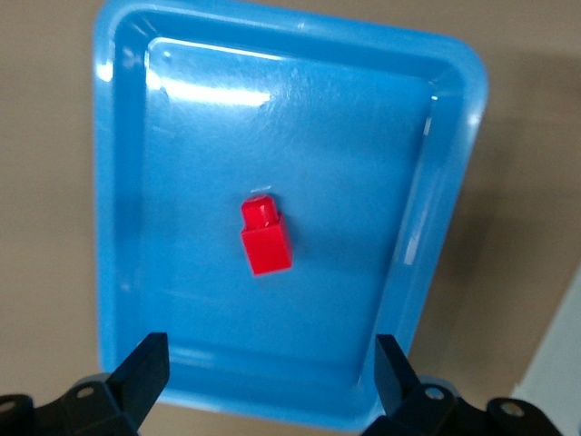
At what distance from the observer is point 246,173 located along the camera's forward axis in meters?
0.280

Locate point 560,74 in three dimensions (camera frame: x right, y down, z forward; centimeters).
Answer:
(19.2, -10.6, 25.1)

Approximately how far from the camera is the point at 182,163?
278 mm

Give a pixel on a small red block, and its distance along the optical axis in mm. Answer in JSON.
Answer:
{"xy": [266, 239], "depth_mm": 261}

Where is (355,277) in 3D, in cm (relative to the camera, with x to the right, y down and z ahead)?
(5.4, 4.8, 30.5)

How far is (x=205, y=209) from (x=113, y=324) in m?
0.126

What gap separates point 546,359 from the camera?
32.2 cm

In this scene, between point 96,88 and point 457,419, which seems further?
point 96,88

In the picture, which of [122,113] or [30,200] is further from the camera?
[30,200]

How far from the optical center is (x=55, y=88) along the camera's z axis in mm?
264

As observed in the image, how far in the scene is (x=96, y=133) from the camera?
244mm

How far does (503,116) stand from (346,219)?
0.460 feet

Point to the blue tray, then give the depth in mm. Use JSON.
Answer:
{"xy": [109, 227], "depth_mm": 266}

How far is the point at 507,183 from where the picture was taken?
27.6 centimetres

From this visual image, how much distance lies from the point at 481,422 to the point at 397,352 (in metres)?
0.037

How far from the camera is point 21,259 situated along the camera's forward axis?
1.012 ft

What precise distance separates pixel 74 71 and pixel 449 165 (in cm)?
28.4

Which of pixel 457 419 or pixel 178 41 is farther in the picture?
pixel 178 41

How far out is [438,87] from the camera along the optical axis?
0.824ft
